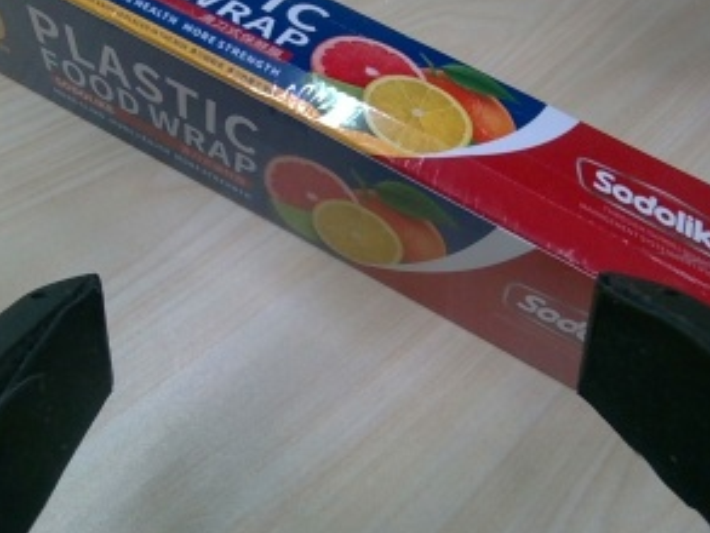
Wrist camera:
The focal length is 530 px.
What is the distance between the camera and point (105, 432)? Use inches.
5.4 inches
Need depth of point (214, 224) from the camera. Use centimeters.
17.7 centimeters
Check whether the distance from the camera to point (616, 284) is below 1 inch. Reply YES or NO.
NO
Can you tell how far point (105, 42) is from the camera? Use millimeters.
150 millimeters
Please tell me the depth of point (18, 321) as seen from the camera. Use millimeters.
68 millimeters
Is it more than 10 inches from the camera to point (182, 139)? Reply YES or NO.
NO
